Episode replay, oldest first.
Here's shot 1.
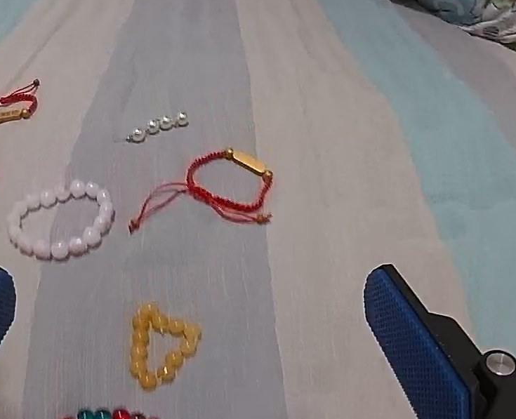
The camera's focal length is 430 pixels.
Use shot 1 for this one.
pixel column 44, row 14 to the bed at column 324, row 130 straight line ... 40 centimetres
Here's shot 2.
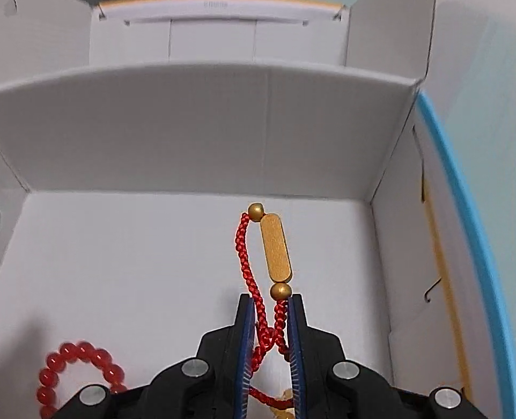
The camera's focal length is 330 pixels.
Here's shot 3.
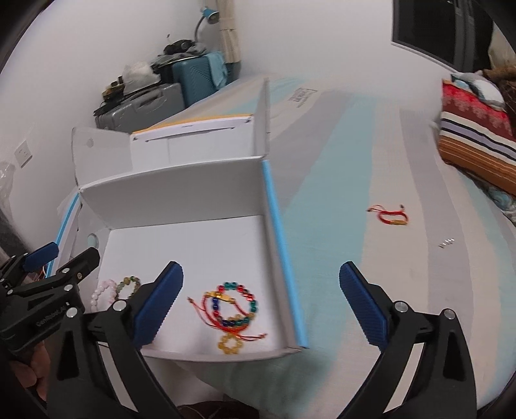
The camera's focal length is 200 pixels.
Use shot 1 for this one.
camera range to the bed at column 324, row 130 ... 39 centimetres
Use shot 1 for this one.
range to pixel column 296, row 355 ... 25 centimetres
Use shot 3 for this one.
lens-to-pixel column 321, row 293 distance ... 25 centimetres
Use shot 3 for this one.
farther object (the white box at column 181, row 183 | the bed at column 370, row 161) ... the bed
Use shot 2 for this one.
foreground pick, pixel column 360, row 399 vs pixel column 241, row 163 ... pixel column 360, row 399
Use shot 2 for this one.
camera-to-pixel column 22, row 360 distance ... 18 centimetres
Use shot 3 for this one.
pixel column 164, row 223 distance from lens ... 33 centimetres
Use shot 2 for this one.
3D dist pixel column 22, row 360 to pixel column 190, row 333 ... 14 centimetres
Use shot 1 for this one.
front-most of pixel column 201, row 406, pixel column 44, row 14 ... pixel column 201, row 406
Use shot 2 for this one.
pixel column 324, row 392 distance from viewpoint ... 7 centimetres
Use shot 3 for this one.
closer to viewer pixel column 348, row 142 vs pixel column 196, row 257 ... pixel column 196, row 257
